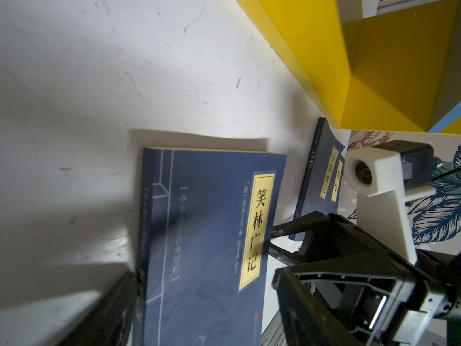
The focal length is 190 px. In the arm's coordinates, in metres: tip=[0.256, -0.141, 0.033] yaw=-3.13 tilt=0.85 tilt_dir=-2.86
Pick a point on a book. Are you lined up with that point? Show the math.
Book: pixel (210, 192)
Where the gripper would land if lowered straight down: (181, 263)
Gap right in the picture ~ 0.021 m
Gap up in the picture ~ 0.033 m
Picture right, in the arm's axes = (cos(yaw), sin(yaw)) = (cos(-3.13), sin(-3.13)) = (-1.000, -0.012)
Picture up, in the arm's axes = (-sin(yaw), cos(yaw)) = (0.012, -1.000)
Move = gap right * picture right + gap up * picture up = 0.021 * (-1.000, -0.012) + 0.033 * (0.012, -1.000) = (-0.021, -0.033) m
Goal = tip + move = (0.256, -0.141) + (-0.021, -0.033) = (0.235, -0.174) m
Distance to move = sqrt((-0.021)**2 + (-0.033)**2) = 0.039 m
Lined up (within 0.02 m)? 0.039 >= 0.02, so no
